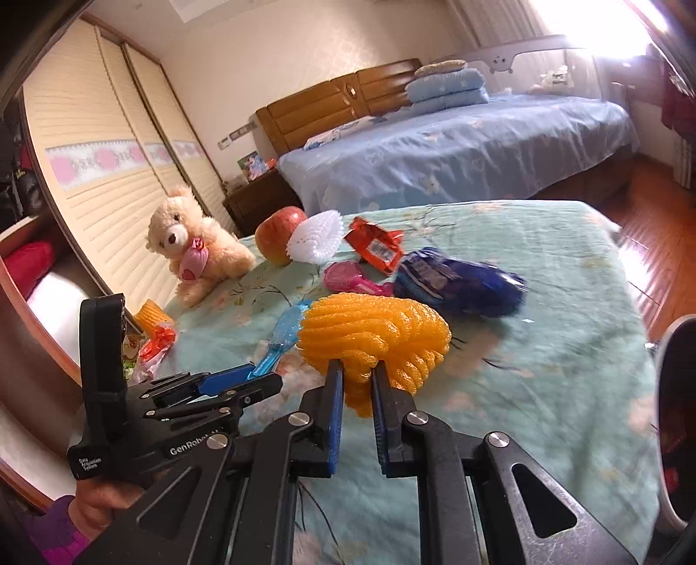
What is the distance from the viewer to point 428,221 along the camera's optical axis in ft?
1.09

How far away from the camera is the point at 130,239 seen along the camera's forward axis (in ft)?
2.16

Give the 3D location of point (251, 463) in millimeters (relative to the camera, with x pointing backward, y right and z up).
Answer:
(-62, -29, -47)

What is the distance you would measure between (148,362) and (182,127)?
7.157ft

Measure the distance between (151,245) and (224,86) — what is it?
2398mm

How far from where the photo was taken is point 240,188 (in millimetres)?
1949

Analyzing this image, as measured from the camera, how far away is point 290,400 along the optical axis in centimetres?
21.0

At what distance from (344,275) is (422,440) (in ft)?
0.78

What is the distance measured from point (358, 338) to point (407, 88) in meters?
1.87

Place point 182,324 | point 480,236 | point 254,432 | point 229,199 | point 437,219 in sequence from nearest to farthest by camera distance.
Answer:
point 254,432 → point 480,236 → point 437,219 → point 182,324 → point 229,199

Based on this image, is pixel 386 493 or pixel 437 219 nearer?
pixel 386 493

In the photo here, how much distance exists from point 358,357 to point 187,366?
312 millimetres

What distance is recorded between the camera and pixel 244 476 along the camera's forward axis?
0.200 feet

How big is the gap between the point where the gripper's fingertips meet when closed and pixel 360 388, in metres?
0.02

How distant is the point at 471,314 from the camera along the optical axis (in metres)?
0.20

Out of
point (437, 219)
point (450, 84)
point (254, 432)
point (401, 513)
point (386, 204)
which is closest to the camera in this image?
point (401, 513)

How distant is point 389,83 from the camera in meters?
2.01

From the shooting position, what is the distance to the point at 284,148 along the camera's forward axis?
209.1cm

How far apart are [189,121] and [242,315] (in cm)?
256.0

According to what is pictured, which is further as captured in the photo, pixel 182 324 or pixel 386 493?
pixel 182 324

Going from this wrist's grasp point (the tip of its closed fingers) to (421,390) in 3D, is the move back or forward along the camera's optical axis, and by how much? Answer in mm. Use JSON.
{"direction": "forward", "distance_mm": 42}

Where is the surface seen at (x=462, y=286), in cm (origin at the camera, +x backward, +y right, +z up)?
(-18.2, 7.9, 0.9)

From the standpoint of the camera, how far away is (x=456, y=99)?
123.0 cm

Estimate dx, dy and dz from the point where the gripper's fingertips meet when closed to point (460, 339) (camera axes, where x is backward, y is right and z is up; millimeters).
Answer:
(-60, 79, 6)

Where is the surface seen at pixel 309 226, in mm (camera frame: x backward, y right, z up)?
(-340, -58, 95)

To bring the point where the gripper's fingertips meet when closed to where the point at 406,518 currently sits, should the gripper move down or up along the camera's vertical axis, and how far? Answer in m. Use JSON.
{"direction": "down", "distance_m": 0.085}

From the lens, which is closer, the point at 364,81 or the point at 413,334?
the point at 413,334
